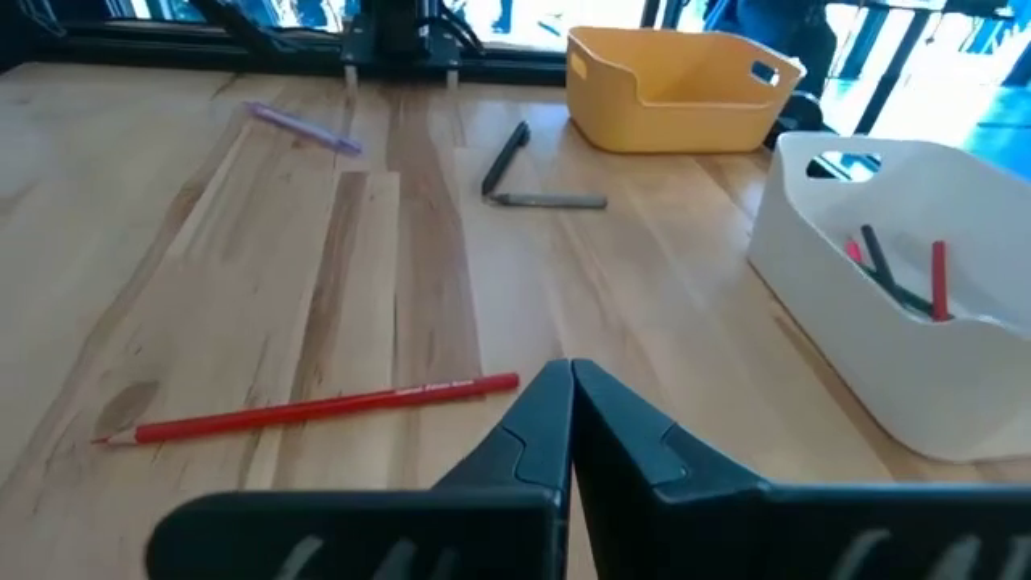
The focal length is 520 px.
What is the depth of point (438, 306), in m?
0.287
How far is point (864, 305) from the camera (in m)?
0.253
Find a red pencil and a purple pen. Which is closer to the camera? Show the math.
Red pencil: at (438, 392), depth ≈ 23.8 cm
Purple pen: at (263, 111), depth ≈ 45.9 cm
Depths: 23.8 < 45.9
Closer to the camera: red pencil
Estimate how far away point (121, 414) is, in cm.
21.4
